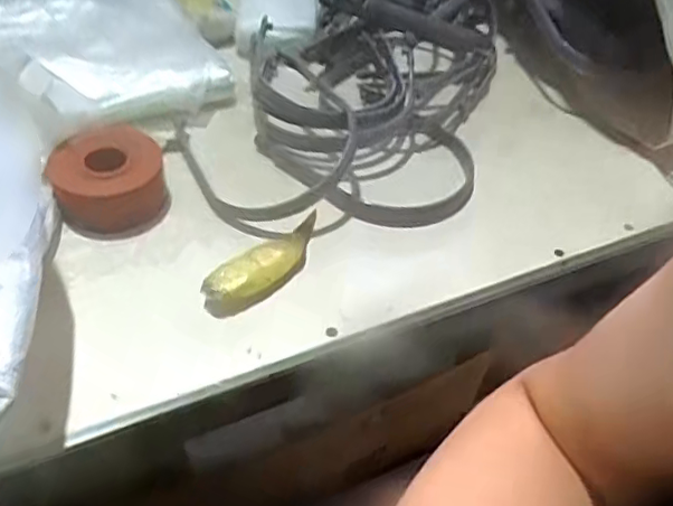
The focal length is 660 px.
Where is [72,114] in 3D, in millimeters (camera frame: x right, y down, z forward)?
(-252, -131, 632)

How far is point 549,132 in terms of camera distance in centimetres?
78.1

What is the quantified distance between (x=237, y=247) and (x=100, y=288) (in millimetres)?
123

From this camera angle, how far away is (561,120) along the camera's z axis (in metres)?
0.791

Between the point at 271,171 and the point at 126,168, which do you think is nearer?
the point at 126,168

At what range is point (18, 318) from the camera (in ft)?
1.362

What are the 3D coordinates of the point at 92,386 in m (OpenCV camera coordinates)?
(-0.183, 0.100, 0.497)

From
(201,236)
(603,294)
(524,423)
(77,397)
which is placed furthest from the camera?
(603,294)

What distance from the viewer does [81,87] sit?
74.9 centimetres

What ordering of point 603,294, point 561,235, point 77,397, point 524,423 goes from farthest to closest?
point 561,235 > point 603,294 > point 77,397 > point 524,423

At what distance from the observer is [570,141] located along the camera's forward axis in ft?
2.512

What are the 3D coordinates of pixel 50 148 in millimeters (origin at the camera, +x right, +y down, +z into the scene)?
(-260, -95, 606)

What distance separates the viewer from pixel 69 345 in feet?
1.696

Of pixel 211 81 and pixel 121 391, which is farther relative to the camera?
pixel 211 81

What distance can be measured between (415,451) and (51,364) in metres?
0.550

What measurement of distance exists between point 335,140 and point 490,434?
0.399 m

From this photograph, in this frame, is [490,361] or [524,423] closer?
[524,423]

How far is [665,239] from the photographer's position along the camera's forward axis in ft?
2.217

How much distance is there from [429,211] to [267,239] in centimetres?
15.8

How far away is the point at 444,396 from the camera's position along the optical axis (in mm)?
845

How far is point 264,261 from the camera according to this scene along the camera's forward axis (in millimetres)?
564

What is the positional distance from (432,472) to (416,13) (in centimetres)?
63.7

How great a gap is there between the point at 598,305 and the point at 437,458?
17.00 inches
